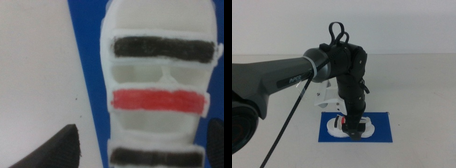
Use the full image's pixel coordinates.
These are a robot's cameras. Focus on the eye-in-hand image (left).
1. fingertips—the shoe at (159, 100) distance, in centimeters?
Measured from the fingertips, the shoe at (159, 100) is 4.1cm away.
